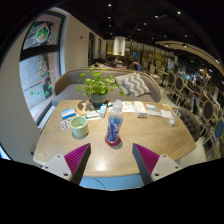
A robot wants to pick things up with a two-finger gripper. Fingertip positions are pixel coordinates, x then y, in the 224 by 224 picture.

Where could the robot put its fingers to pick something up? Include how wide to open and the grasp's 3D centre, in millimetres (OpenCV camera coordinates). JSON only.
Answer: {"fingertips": [[108, 108], [126, 111]], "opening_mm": 69, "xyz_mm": [18, -6, 330]}

